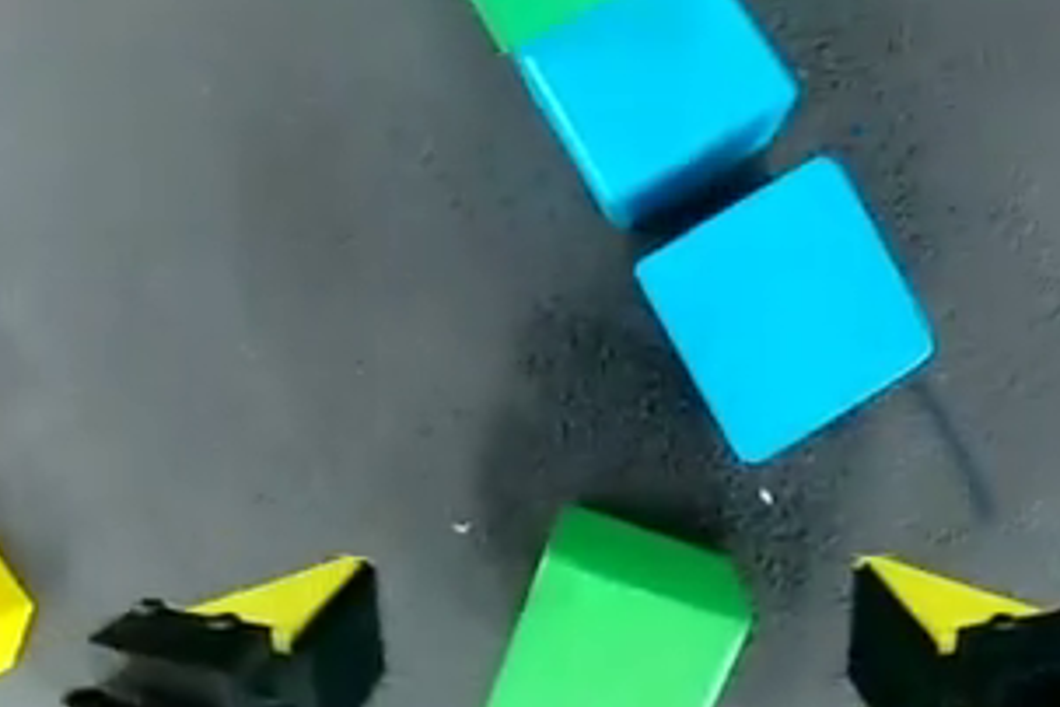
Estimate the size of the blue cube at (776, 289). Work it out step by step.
True size: about 3.0 cm
Edges: (729, 206), (846, 410)
Size in pixels = sqrt((846 - 729)^2 + (410 - 206)^2) = 235 px
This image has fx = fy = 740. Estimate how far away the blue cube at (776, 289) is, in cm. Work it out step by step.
Depth = focal length * true size / size in pixels = 740 * 3.0 / 235 = 9.4 cm
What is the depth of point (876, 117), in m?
0.12
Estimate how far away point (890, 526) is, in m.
0.12
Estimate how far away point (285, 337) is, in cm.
12.3
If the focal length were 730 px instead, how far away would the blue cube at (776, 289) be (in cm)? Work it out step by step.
Depth = focal length * true size / size in pixels = 730 * 3.0 / 235 = 9.3 cm
